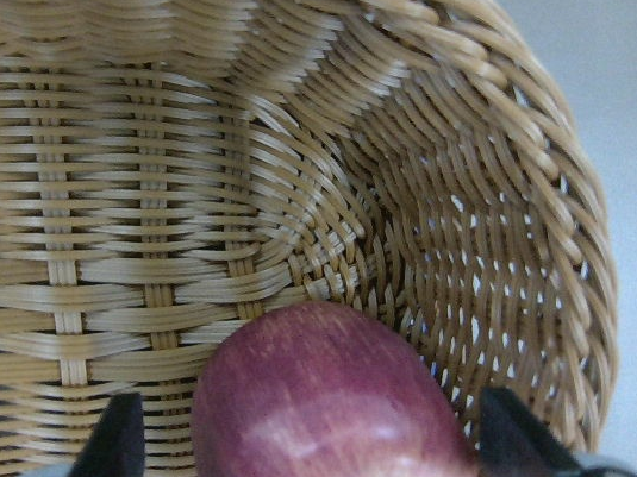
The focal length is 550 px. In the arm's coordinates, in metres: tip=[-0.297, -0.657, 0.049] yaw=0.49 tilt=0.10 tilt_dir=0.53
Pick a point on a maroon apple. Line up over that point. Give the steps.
Maroon apple: at (330, 406)
Going straight down, the gripper lands at: (307, 402)
Gap right in the image ≈ 0.002 m
Gap up in the image ≈ 0.010 m
Image right, in the arm's axes = (cos(yaw), sin(yaw)) = (cos(0.49), sin(0.49)) = (0.882, 0.471)
Image up, in the arm's axes = (-sin(yaw), cos(yaw)) = (-0.471, 0.882)
Move = gap right × image right + gap up × image up = 0.002 × (0.882, 0.471) + 0.010 × (-0.471, 0.882) = (-0.003, 0.010) m
New position = tip + move = (-0.297, -0.657) + (-0.003, 0.010) = (-0.300, -0.647) m
Distance to move = √((-0.003)² + 0.010²) = 0.010 m
Lined up to begin with (within 0.02 m)? 0.010 < 0.02, so yes
